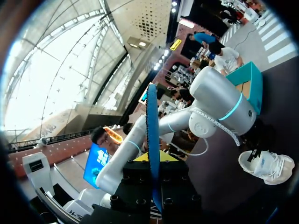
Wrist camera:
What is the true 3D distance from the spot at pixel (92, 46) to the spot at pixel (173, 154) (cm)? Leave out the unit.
524.4

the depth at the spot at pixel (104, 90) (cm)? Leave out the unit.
518.5

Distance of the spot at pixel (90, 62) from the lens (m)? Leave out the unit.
3.270

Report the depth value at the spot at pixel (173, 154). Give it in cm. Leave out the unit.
249.5

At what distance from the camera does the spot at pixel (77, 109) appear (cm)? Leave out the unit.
376.1

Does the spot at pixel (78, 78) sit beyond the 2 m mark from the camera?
Yes

